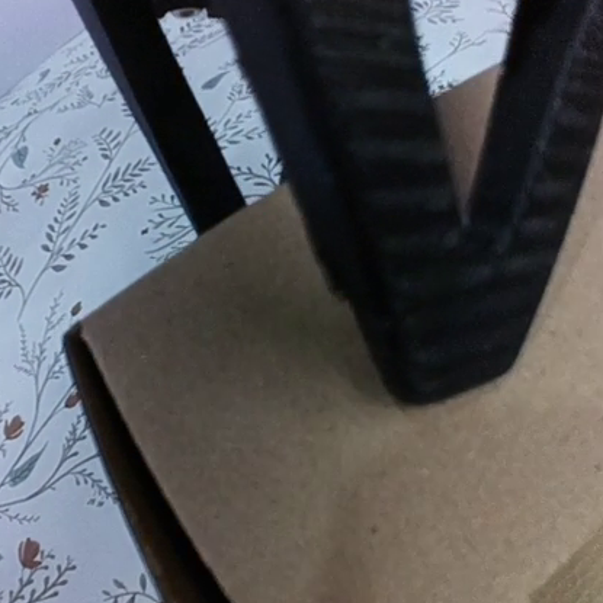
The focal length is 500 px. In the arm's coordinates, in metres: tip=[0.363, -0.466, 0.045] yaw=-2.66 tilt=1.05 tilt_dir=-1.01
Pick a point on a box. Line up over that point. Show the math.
Box: at (308, 515)
Going straight down, the gripper lands at: (330, 553)
Error right in the picture ≈ 0.007 m, after correcting for the viewing angle (in raw pixels, the point is left of the landing spot)
Error up in the picture ≈ -0.002 m
Picture right, in the arm's axes = (cos(yaw), sin(yaw)) = (cos(-2.66), sin(-2.66)) = (-0.886, -0.463)
Picture up, in the arm's axes = (-sin(yaw), cos(yaw)) = (0.463, -0.886)
Move = error right × picture right + error up × picture up = 0.007 × (-0.886, -0.463) + (-0.002) × (0.463, -0.886) = (-0.007, -0.001) m
Goal = tip + move = (0.363, -0.466) + (-0.007, -0.001) = (0.356, -0.467) m
Length of the move = √((-0.007)² + (-0.001)²) = 0.007 m
Lined up before moving (within 0.02 m)? 0.007 < 0.02, so yes
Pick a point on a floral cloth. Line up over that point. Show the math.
Floral cloth: at (2, 551)
Going straight down, the gripper lands at: (330, 553)
Error right in the picture ≈ -0.130 m
Error up in the picture ≈ -0.007 m
Picture right, in the arm's axes = (cos(yaw), sin(yaw)) = (cos(-2.66), sin(-2.66)) = (-0.886, -0.463)
Picture up, in the arm's axes = (-sin(yaw), cos(yaw)) = (0.463, -0.886)
Move = error right × picture right + error up × picture up = -0.130 × (-0.886, -0.463) + (-0.007) × (0.463, -0.886) = (0.112, 0.066) m
Goal = tip + move = (0.363, -0.466) + (0.112, 0.066) = (0.475, -0.400) m
Length of the move = √(0.112² + 0.066²) = 0.130 m
Lined up before moving (within 0.02 m)? 0.130 ≥ 0.02, so no
